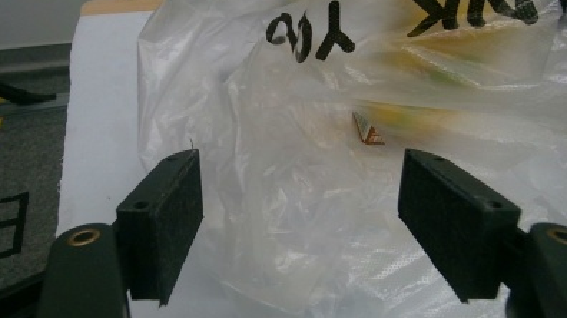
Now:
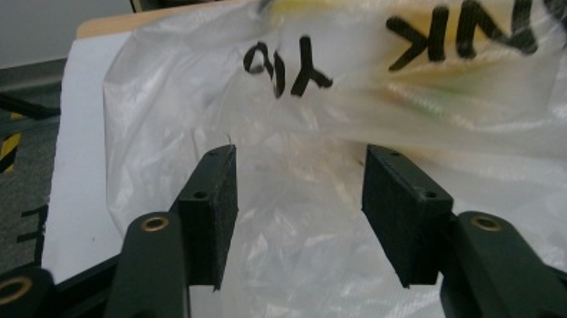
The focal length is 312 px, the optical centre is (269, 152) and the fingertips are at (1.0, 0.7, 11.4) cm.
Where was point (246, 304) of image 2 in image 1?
[268, 249]
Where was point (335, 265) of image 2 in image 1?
[348, 220]
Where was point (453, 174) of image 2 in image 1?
[455, 137]
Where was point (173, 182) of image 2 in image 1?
[197, 140]
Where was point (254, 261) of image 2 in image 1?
[275, 211]
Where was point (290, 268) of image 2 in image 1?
[309, 218]
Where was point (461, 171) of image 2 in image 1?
[463, 134]
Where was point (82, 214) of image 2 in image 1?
[95, 174]
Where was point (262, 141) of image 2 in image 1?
[278, 109]
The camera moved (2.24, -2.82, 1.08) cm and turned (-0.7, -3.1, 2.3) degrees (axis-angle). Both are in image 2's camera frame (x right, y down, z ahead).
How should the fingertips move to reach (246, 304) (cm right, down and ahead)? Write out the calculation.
In image 1: (268, 249)
Lens distortion: small
Corrected for the turn = (268, 249) rotated by (0.7, 3.1, -2.3) degrees = (289, 245)
Shift in y = 245 - 304 = -59 px
Pixels from centre = 245 - 152 = 93 px
Depth = (focal length * move down - pixels from centre * move ahead) / shift = (312 * (-2.82) - 93 * 1.08) / (-59) = (-879.84 - 100.44) / (-59) = -980.28 / (-59) = 16.6 cm
Right of the camera = (x - centre x) * depth / focal length = (246 - 269) * 16.6 / 312 = -1.2 cm
Down from the camera = (y - centre y) * depth / focal length = (304 - 152) * 16.6 / 312 = 8.1 cm
Offset = (right, down, depth) - fingertips = (-1.2, 8.1, 16.6) - (1.0, 0.7, 11.4) = (-2.2, 7.4, 5.2) cm
Would the fingertips close on that exact spot? no
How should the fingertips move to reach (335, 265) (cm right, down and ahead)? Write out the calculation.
In image 1: (348, 220)
Lens distortion: small
Corrected for the turn = (348, 220) rotated by (0.7, 3.1, -2.3) degrees = (369, 213)
Shift in y = 213 - 265 = -52 px
Pixels from centre = 213 - 152 = 61 px
Depth = (focal length * move down - pixels from centre * move ahead) / shift = (312 * (-2.82) - 61 * 1.08) / (-52) = (-879.84 - 65.88) / (-52) = -945.72 / (-52) = 18.2 cm
Right of the camera = (x - centre x) * depth / focal length = (335 - 269) * 18.2 / 312 = 3.9 cm
Down from the camera = (y - centre y) * depth / focal length = (265 - 152) * 18.2 / 312 = 6.6 cm
Offset = (right, down, depth) - fingertips = (3.9, 6.6, 18.2) - (1.0, 0.7, 11.4) = (2.9, 5.9, 6.8) cm
Would the fingertips close on that exact spot? no
